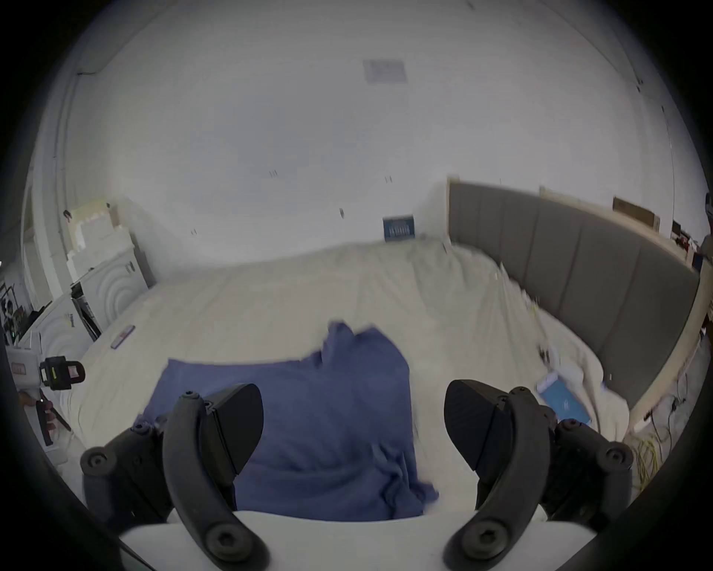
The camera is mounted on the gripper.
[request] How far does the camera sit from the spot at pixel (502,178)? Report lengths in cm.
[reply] 103.0
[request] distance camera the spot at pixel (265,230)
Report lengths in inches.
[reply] 44.6
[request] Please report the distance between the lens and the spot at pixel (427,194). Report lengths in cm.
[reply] 108.9
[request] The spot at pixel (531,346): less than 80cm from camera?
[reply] yep
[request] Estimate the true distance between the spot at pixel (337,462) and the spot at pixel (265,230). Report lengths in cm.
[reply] 117.6
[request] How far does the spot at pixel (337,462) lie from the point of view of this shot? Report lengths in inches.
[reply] 10.1
